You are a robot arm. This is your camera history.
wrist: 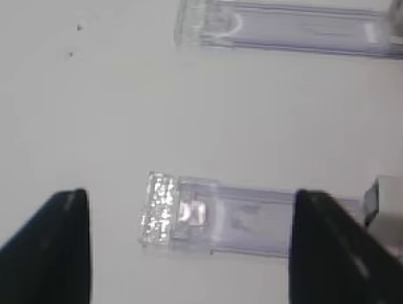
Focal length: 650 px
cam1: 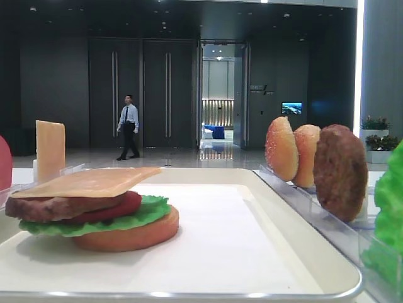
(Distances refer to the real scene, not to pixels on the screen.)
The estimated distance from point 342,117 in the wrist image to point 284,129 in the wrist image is 3.3 centimeters.
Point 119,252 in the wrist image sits 33.1 centimeters from the camera.
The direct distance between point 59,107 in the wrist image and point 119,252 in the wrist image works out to 9.3 centimeters.
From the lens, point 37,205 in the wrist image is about 34.3 centimeters away.
